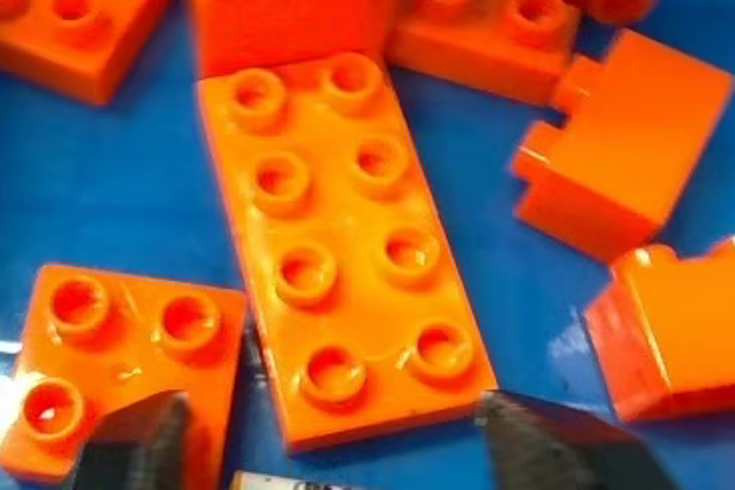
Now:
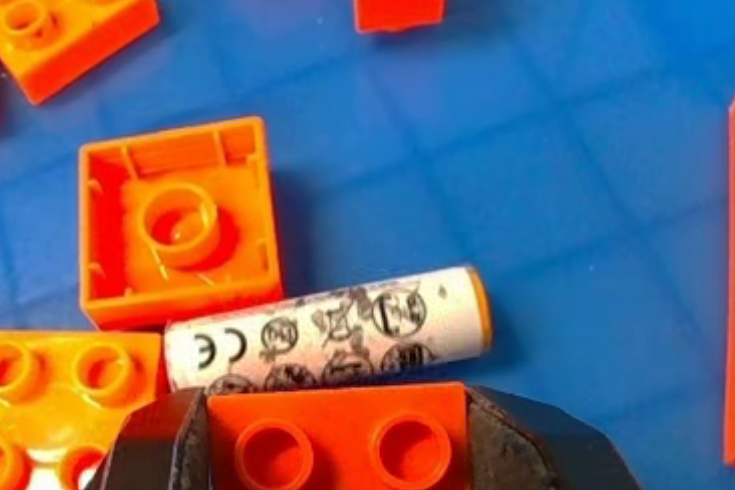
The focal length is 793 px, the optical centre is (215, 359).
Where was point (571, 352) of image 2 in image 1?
out of view
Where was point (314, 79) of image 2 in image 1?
out of view
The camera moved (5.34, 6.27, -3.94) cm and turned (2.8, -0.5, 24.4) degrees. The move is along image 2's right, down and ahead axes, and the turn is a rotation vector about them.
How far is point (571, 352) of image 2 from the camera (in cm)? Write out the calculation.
Same point in image 1: out of view, so can't triangulate
Depth by eye ≈ 12.5 cm
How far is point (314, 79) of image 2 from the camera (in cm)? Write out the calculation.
Same point in image 1: out of view, so can't triangulate
Depth by eye ≈ 15.2 cm
